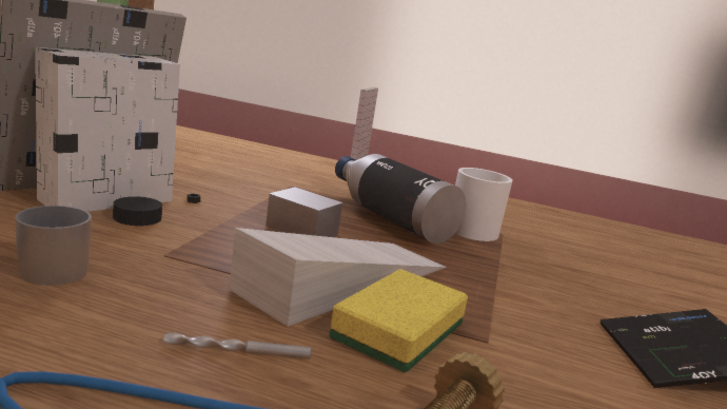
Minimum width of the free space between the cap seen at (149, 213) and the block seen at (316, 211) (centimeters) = 9.9
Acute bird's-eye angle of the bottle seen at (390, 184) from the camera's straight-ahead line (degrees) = 40
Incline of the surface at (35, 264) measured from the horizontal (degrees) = 87
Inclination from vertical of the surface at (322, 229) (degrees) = 0
